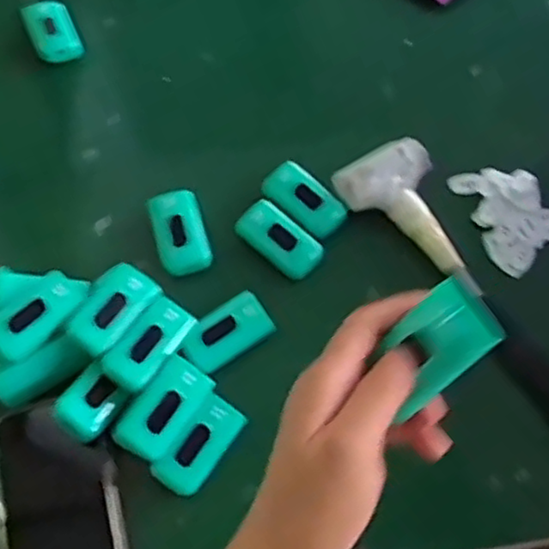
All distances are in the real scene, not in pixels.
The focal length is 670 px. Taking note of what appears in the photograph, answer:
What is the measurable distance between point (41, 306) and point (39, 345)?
0.03 meters

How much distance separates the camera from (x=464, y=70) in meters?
0.69

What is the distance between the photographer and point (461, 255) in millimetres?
531

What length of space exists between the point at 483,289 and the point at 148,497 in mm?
289

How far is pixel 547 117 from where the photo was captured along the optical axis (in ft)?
2.11

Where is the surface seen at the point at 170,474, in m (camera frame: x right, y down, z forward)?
(-0.069, 0.134, 0.474)

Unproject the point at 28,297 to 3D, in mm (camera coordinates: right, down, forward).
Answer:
(-172, 15, 497)

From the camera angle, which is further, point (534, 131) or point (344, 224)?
point (534, 131)

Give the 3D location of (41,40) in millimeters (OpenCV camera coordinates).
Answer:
(-226, -229, 665)

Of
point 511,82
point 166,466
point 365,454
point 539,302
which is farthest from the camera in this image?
point 511,82

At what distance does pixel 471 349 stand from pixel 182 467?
0.25m

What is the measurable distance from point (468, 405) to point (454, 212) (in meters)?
0.16

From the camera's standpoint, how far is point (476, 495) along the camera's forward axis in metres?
0.50

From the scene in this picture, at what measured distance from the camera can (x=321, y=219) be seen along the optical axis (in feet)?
1.82

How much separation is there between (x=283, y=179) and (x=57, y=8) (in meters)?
0.31

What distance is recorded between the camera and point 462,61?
0.69 meters

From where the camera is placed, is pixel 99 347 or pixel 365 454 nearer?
pixel 365 454

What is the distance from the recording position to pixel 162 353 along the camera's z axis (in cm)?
48.4

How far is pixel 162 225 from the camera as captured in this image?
0.55 meters

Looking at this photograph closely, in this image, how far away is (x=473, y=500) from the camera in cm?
49.9

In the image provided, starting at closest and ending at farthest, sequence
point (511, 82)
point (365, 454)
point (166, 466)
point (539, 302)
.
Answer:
1. point (365, 454)
2. point (166, 466)
3. point (539, 302)
4. point (511, 82)

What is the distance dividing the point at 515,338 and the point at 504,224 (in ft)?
0.33

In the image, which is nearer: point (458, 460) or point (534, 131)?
point (458, 460)
